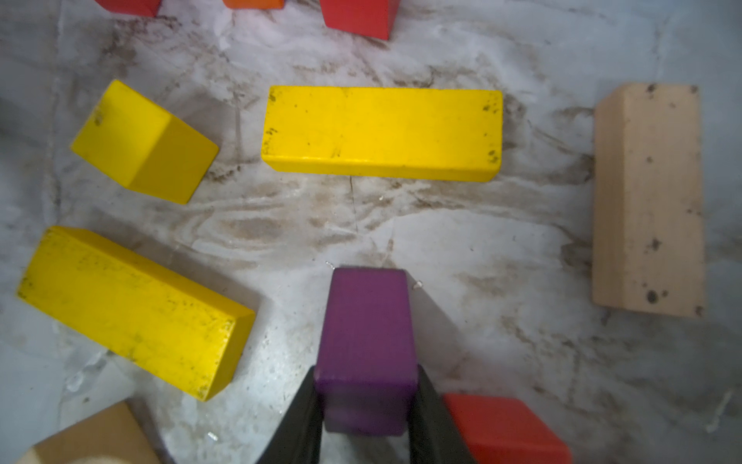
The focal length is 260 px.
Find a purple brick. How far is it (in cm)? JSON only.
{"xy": [367, 360], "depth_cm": 7.8}
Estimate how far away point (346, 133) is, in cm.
9.9
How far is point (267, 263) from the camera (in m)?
0.111
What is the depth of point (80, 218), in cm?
12.1
